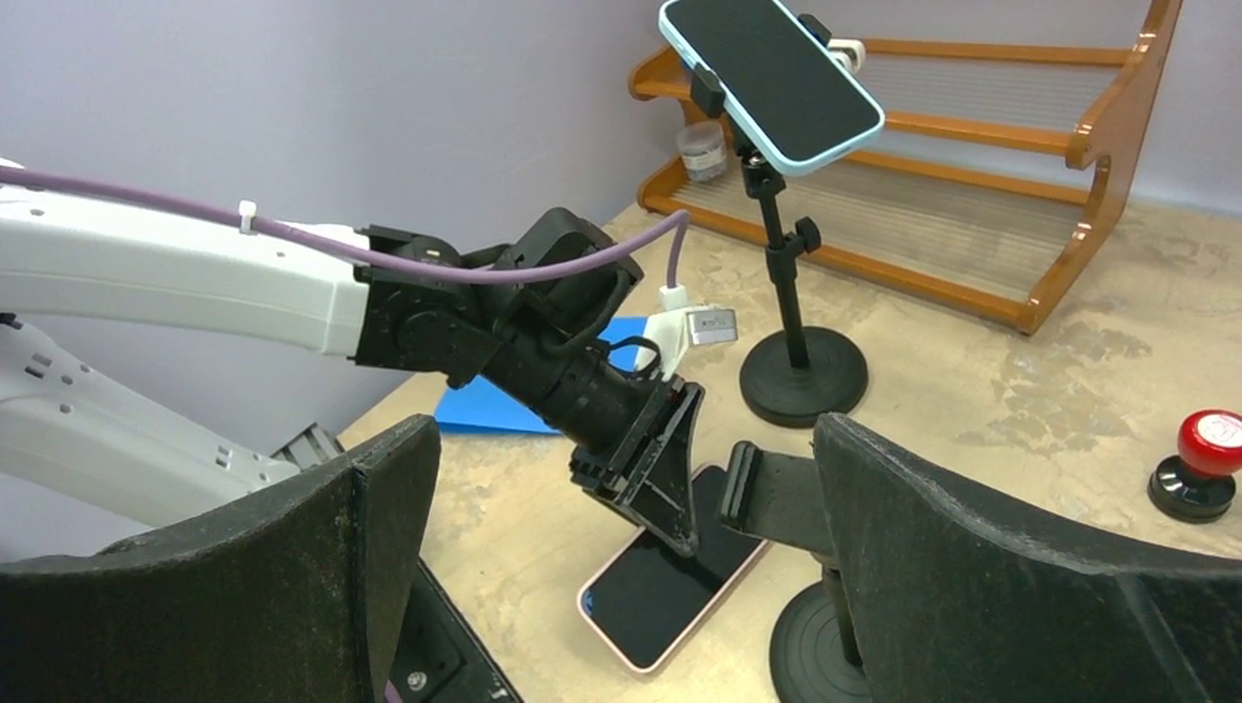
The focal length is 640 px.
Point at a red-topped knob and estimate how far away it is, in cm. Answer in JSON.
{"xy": [1209, 438], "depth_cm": 36.5}
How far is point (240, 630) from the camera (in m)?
0.074
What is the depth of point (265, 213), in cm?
62.0
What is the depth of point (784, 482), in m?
0.256
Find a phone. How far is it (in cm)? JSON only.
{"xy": [800, 106], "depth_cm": 37.2}
